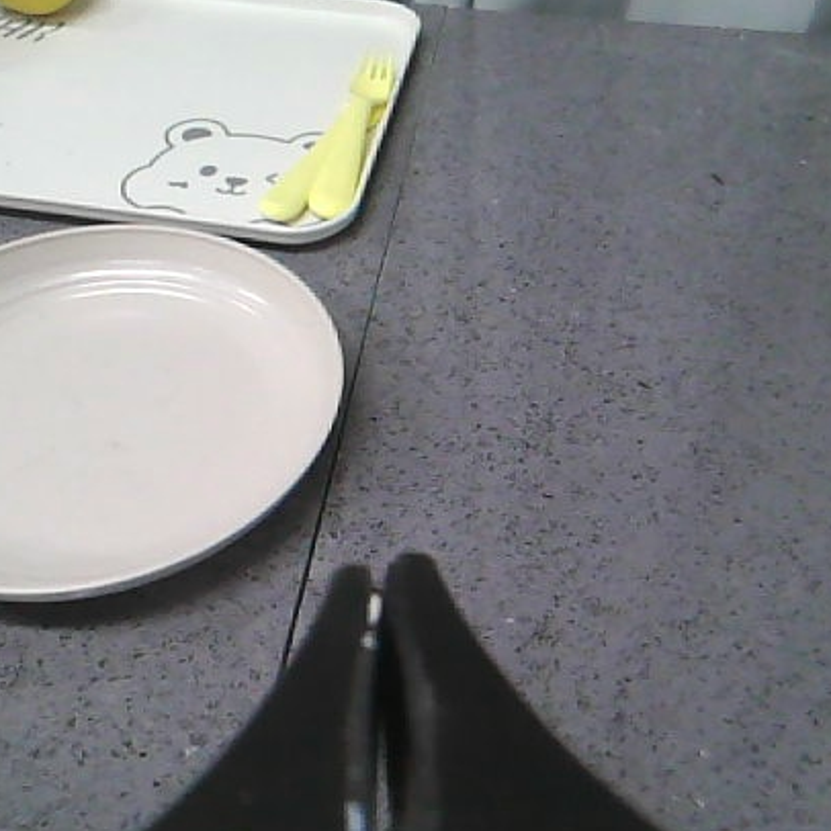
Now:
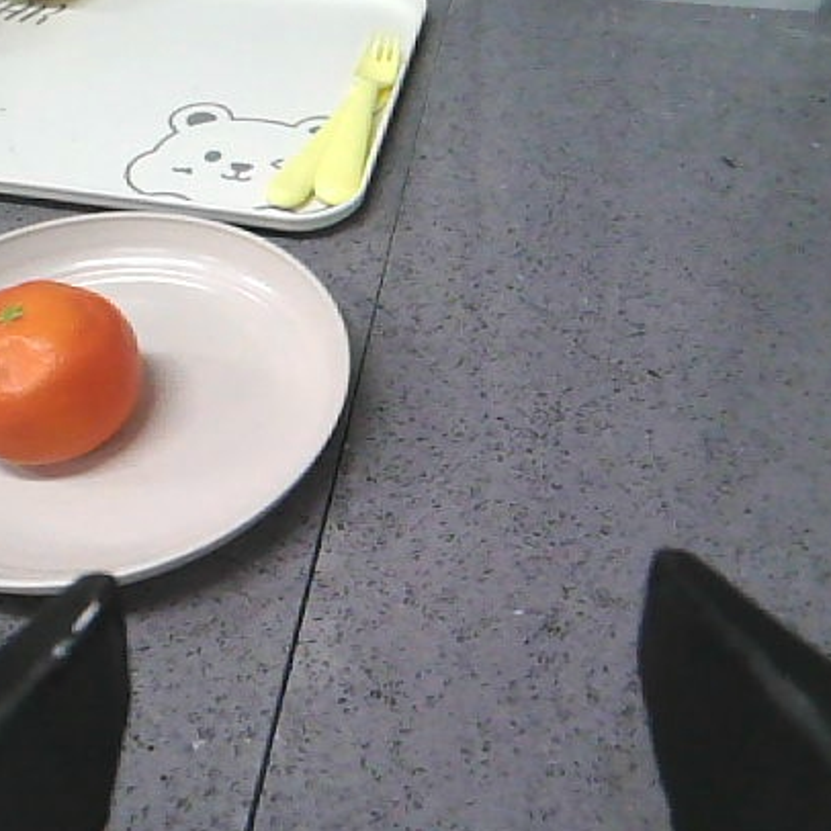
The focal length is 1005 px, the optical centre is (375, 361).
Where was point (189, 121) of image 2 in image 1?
[184, 137]
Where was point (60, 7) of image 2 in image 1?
[58, 24]
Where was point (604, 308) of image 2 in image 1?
[595, 320]
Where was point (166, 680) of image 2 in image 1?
[159, 687]
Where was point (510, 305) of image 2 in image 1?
[502, 318]
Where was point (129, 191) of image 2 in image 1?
[125, 204]
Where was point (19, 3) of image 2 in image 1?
[17, 20]
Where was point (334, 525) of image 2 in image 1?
[327, 533]
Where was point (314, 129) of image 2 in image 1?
[308, 145]
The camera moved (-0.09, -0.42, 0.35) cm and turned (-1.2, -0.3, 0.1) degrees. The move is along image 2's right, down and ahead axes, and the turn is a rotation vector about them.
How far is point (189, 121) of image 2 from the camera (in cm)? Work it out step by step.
Match in image 1: (184, 137)
Lens distortion: small
Corrected for the turn = (184, 137) rotated by (1.2, 0.3, -0.1) degrees = (188, 115)
Shift in y = 115 - 121 = -6 px, too small to triangulate
Depth ~ 56.2 cm
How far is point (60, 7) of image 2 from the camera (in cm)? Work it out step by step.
Match in image 1: (58, 24)
Lens distortion: small
Corrected for the turn = (58, 24) rotated by (1.2, 0.3, -0.1) degrees = (61, 2)
Shift in y = 2 - 7 = -5 px, too small to triangulate
Depth ~ 65.8 cm
